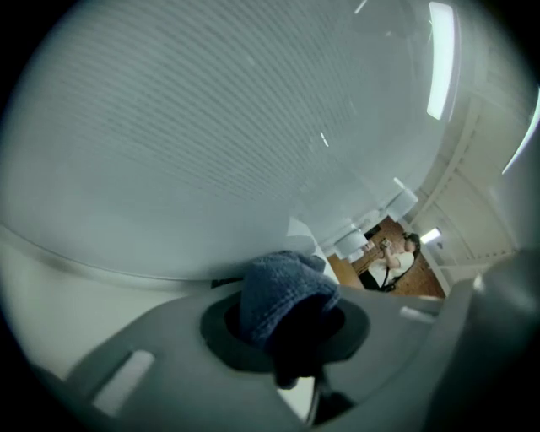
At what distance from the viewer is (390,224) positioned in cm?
325.3

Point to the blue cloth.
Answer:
(283,287)
